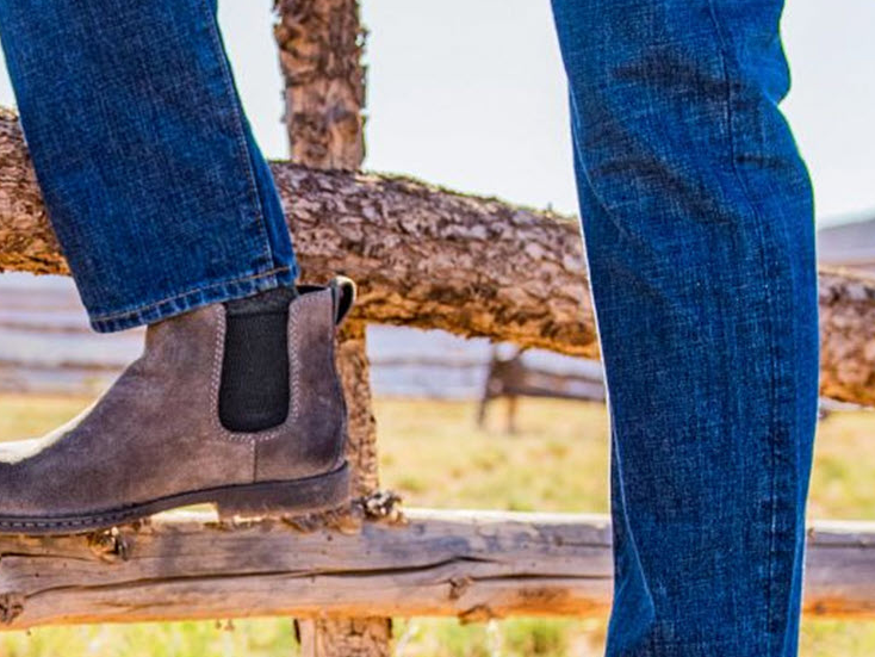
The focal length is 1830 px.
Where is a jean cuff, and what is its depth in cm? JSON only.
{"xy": [192, 299], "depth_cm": 123.5}
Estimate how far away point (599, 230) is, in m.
1.185
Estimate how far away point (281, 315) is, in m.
1.266
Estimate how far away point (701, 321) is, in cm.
113.9
